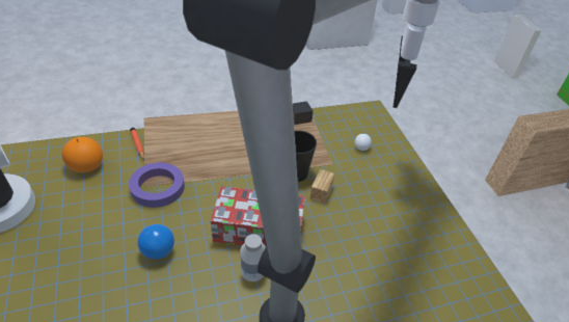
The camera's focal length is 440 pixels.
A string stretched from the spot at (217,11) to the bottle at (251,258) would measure twenty-three inches.
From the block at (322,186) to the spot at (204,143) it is thirteen inches.
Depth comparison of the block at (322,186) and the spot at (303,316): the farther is the block at (322,186).
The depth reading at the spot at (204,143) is forty-four inches.
